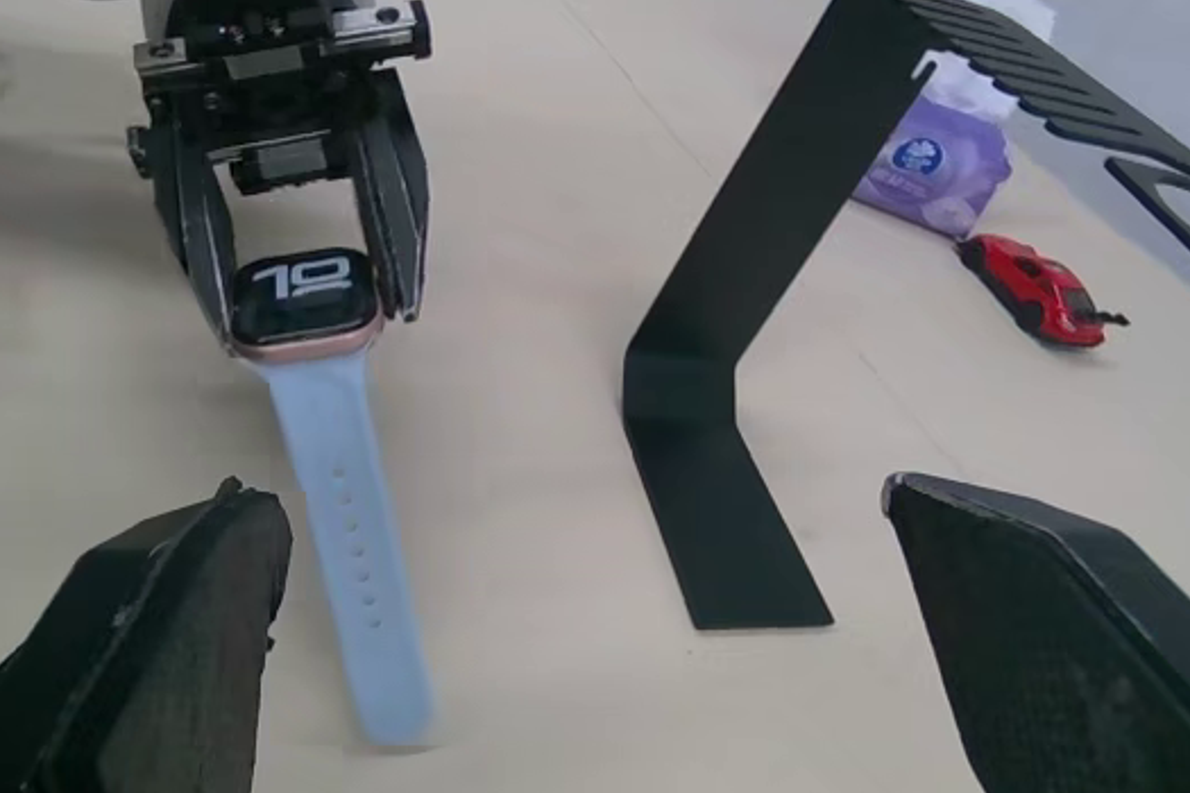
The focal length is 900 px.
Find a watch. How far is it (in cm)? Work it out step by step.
Location: (309, 307)
Edge pixels: (298, 255), (357, 711)
Apparent size = √((357 - 298)² + (711 - 255)²) = 460 px
True size ≈ 11.3 cm
Distance from the camera = focal length · true size / apparent size = 900 · 11.3 / 460 = 22.1 cm
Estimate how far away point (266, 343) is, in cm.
20.0
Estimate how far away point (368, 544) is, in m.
0.210
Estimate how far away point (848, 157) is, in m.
0.290
